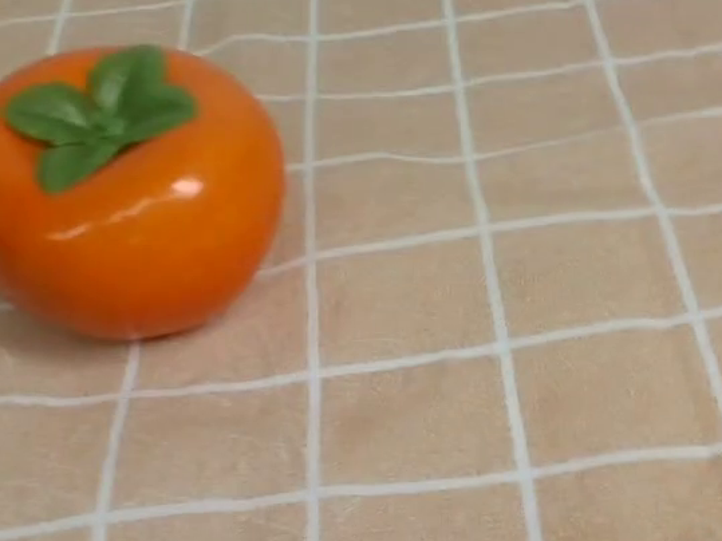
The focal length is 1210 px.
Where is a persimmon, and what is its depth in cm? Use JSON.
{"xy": [118, 182], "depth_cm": 28.7}
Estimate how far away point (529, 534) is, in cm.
25.9
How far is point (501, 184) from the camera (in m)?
0.35
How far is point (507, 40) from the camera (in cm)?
40.1
